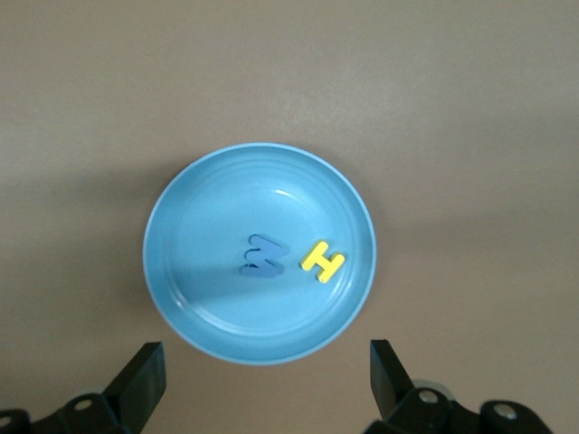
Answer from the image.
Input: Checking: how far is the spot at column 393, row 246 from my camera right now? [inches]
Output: 13.0 inches
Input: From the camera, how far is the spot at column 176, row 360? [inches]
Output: 13.3 inches
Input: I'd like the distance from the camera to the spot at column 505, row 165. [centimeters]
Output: 32.2 centimeters
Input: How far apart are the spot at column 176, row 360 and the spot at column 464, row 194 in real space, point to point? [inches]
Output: 12.5 inches
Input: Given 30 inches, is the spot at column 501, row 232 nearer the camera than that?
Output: yes
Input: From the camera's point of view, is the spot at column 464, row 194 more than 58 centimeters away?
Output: no
